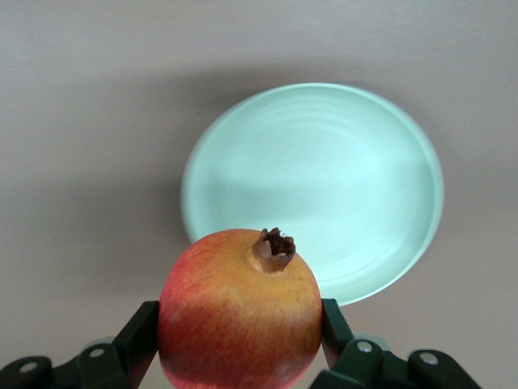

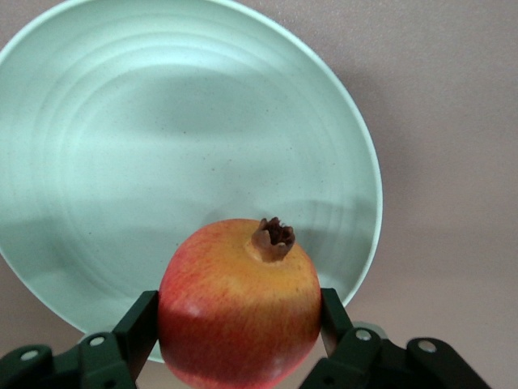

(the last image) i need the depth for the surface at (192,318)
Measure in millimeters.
Approx. 122mm

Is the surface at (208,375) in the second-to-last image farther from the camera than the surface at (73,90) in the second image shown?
No

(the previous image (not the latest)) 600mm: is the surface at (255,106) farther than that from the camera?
No

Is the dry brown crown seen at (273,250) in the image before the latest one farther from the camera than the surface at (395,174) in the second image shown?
No

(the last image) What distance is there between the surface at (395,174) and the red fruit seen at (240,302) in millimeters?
Approx. 120mm

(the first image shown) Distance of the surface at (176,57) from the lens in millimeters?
Approx. 264mm

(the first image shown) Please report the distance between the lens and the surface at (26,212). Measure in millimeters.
Approx. 346mm

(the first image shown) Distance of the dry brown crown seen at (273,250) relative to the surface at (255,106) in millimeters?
Approx. 160mm

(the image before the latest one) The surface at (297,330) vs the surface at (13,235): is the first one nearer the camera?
Yes

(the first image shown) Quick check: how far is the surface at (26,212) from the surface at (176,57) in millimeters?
Approx. 248mm

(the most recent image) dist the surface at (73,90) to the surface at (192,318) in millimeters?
Approx. 138mm

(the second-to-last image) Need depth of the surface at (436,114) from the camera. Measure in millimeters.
Approx. 262mm

